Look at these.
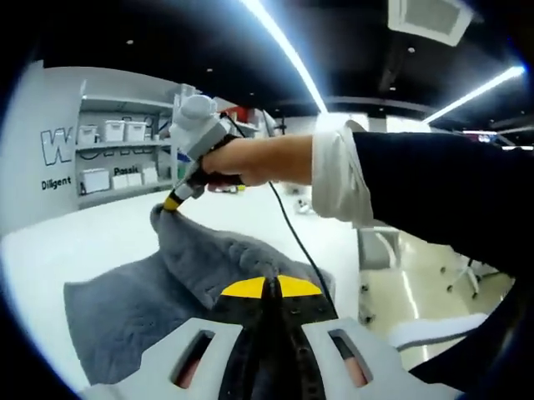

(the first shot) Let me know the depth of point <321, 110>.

Point <321, 110> sits about 4931 mm away.

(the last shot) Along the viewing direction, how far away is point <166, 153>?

2645 mm.

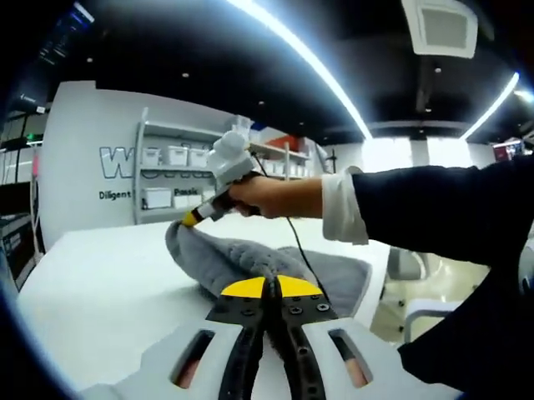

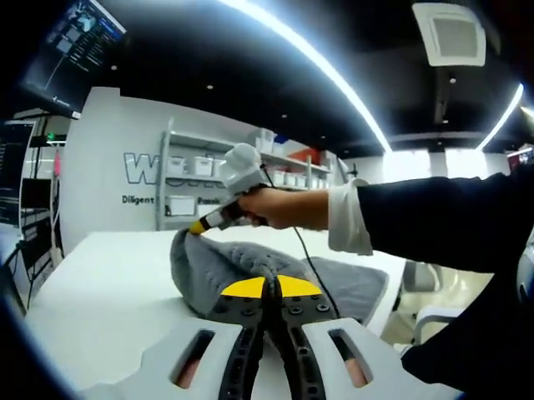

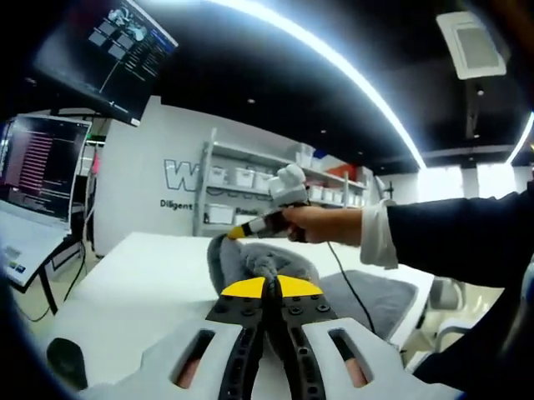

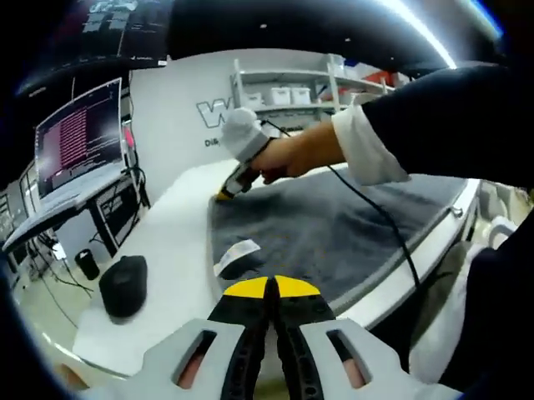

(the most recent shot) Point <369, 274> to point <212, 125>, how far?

Straight line: 2877 mm.

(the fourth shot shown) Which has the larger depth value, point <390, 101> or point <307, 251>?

Point <390, 101> is more distant.

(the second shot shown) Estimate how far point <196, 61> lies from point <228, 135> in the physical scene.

About 2603 mm, straight-line.

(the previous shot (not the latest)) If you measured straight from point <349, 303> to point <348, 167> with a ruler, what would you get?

About 5102 mm.

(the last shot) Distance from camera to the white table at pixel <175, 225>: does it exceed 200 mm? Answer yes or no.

yes

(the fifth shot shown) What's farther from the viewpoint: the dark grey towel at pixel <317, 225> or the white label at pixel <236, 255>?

It would be the dark grey towel.

